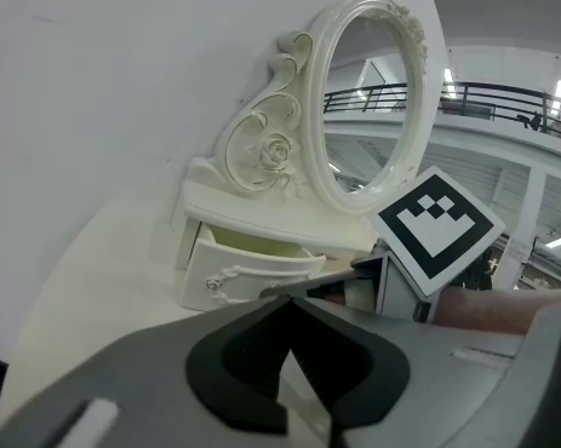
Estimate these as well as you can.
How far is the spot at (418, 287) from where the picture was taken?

around 7.5 cm

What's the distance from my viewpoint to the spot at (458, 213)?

around 7.7 cm

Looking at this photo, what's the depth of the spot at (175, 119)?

around 24.4 cm

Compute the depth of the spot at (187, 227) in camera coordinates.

around 18.7 cm

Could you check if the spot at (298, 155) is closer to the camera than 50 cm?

yes

